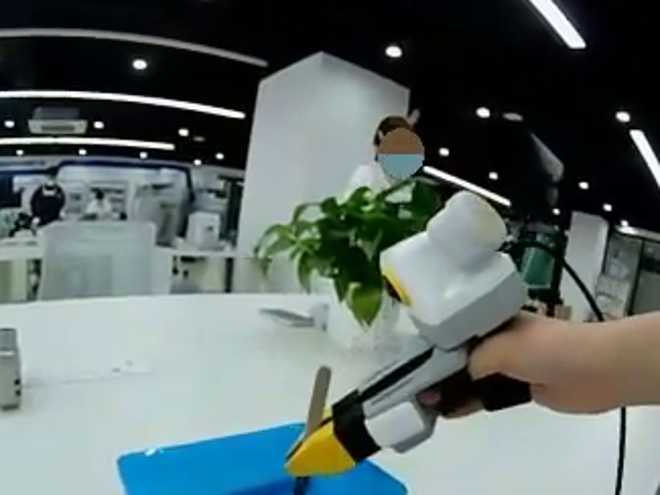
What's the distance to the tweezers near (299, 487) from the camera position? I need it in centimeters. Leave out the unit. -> 24.9
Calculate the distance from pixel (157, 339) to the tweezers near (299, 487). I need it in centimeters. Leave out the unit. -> 52.5
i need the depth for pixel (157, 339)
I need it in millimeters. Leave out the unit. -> 692
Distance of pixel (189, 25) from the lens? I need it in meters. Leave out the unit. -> 2.915
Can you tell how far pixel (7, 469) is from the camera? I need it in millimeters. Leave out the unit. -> 253
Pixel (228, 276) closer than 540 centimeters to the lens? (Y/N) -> Y
